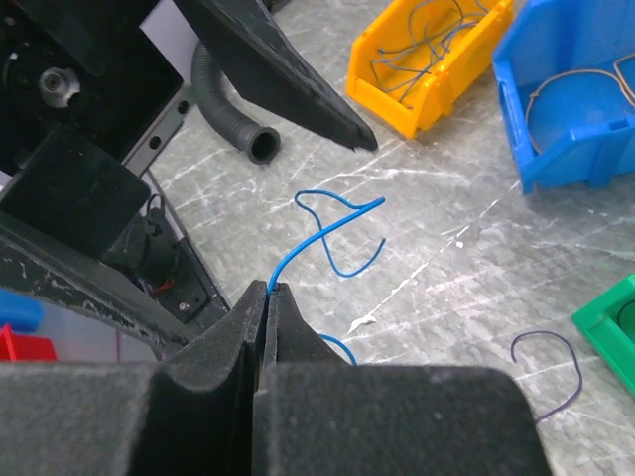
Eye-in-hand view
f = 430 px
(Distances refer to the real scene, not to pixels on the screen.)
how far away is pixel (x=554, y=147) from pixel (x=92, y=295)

36.7 centimeters

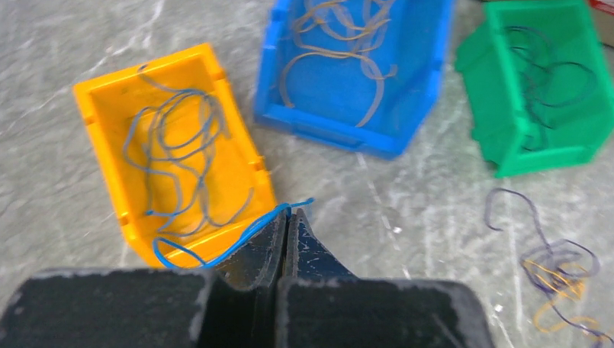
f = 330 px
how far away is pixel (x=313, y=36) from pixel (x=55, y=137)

29.9 centimeters

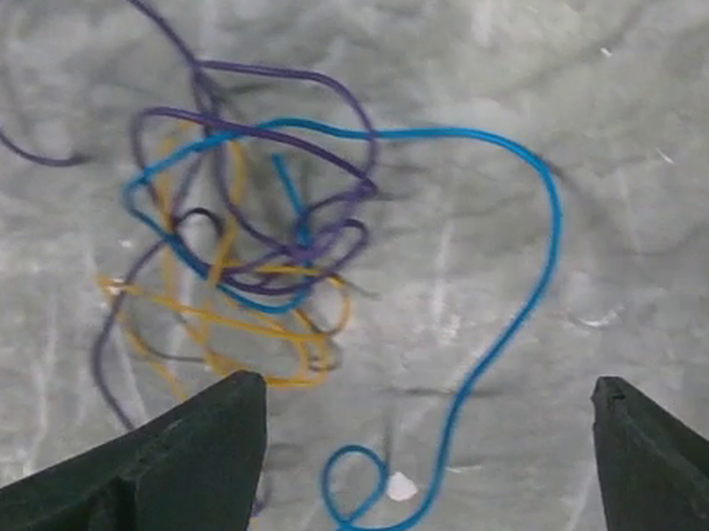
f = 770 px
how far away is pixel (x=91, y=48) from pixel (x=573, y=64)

13.6 centimeters

